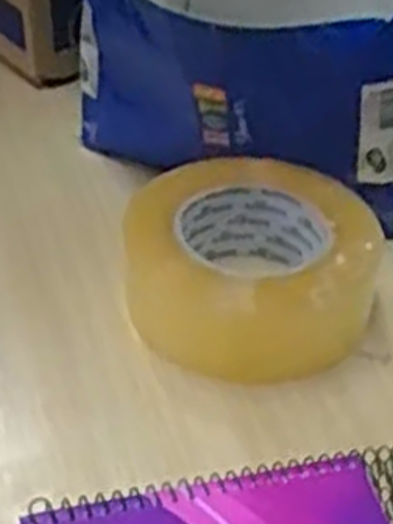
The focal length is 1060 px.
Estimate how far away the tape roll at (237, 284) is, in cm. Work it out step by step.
Edge pixels: (124, 269), (379, 269)
True size ≈ 13.6 cm
Apparent size = 379 - 124 = 255 px
Depth = focal length · true size / apparent size = 1060 · 13.6 / 255 = 56.5 cm
